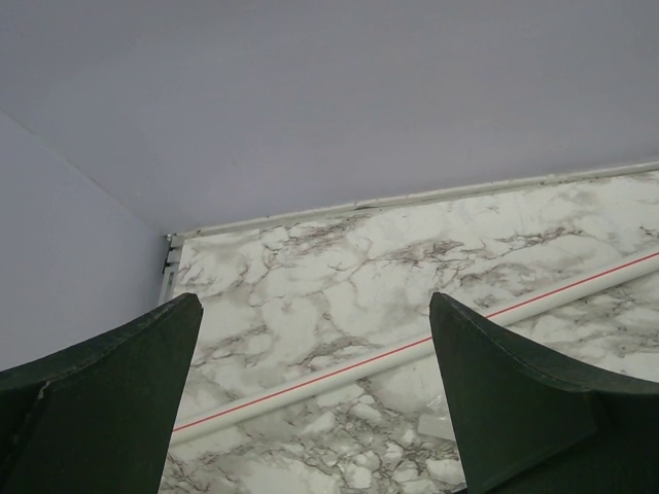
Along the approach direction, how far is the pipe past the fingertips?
About 17.3 cm
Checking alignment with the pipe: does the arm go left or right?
Right
